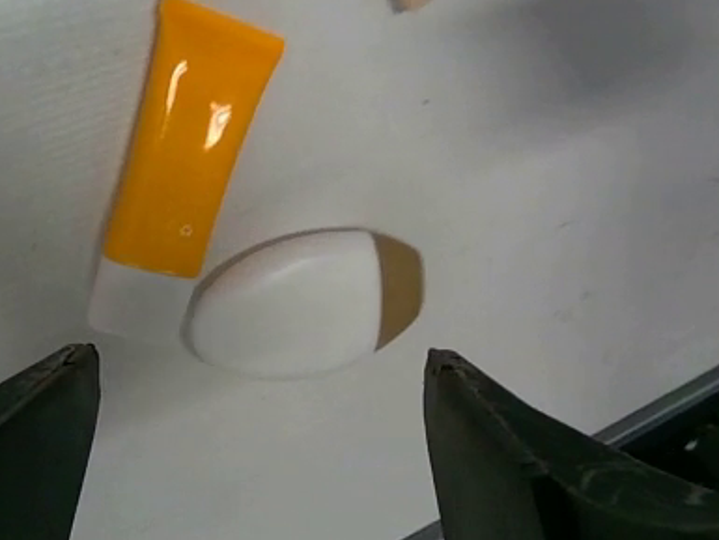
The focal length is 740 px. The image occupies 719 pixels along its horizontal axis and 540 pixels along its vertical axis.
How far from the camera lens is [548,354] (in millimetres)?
412

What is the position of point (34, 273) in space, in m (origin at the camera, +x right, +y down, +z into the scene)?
(-0.114, 0.001, 0.246)

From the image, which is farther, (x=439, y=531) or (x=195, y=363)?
(x=439, y=531)

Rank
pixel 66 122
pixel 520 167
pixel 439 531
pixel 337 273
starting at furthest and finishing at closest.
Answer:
pixel 439 531, pixel 520 167, pixel 337 273, pixel 66 122

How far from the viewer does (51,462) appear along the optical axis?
0.116 meters

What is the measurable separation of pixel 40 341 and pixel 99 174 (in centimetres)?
6.6

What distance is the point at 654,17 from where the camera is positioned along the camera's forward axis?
0.354 meters

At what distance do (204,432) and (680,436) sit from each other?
343 mm

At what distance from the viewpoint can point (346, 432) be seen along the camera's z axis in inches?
13.99

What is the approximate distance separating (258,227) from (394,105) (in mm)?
73

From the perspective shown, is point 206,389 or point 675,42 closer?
point 206,389

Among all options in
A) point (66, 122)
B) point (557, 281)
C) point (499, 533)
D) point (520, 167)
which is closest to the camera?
point (499, 533)

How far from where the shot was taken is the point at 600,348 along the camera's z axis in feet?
1.428

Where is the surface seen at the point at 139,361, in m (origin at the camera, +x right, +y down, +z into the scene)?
(-0.087, 0.036, 0.281)

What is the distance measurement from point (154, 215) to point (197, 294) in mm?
49

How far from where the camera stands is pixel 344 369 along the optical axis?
339mm

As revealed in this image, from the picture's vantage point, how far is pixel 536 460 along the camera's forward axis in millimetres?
90

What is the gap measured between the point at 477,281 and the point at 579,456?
10.69 inches

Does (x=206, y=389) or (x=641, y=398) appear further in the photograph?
(x=641, y=398)

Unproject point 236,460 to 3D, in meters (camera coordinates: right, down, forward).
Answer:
(-0.056, 0.086, 0.327)

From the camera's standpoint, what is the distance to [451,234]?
1.117 feet

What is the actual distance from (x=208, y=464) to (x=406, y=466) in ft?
0.381

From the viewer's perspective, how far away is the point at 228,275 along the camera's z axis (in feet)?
0.908
